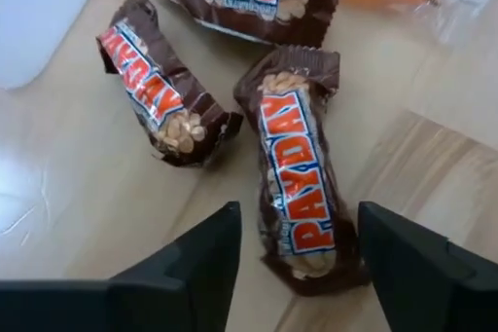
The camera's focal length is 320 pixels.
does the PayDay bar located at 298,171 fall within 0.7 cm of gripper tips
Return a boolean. false
